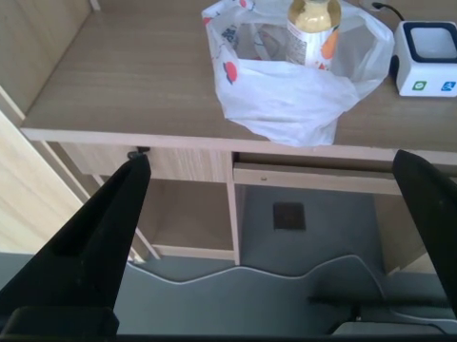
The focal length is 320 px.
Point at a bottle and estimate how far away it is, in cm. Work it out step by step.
Pixel: (313, 14)
Edge pixels: (288, 31), (337, 35)
Size in the image = sqrt((337 - 288)**2 + (35 - 31)**2) = 49 px
True size ~ 6.5 cm
Distance from the camera = focal length * true size / size in the image = 320 * 6.5 / 49 = 42.4 cm
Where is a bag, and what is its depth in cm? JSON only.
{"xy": [286, 99], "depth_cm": 40.6}
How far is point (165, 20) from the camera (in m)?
0.63
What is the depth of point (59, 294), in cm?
7.3
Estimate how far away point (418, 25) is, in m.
0.51
